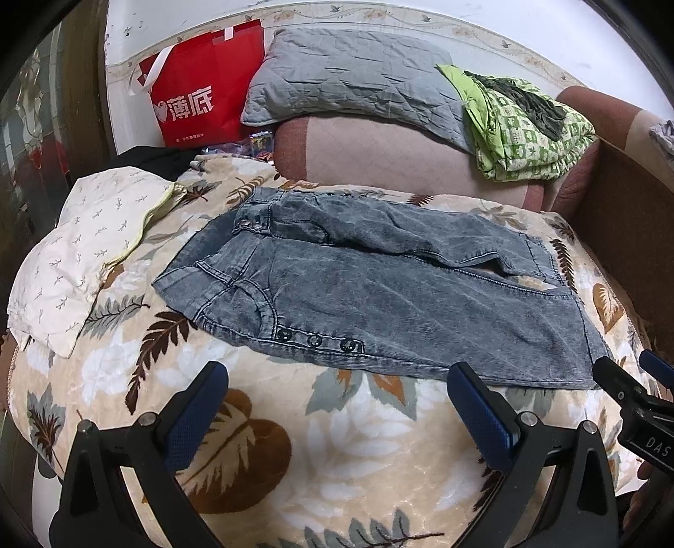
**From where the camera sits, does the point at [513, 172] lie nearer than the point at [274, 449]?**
no

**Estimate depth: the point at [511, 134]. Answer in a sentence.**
The camera sees the point at [511, 134] at a depth of 42 cm.

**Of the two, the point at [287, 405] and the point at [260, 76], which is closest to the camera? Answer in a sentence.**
Between the point at [287, 405] and the point at [260, 76], the lens is nearest to the point at [287, 405].

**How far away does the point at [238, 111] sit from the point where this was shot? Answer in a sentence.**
Relative to the camera, the point at [238, 111] sits at a depth of 51 cm.

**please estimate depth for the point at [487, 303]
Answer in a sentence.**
From the lens, the point at [487, 303] is about 30 cm away.

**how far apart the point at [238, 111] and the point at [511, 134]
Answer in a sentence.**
A string stretched from the point at [238, 111] to the point at [511, 134] would measure 68 cm.

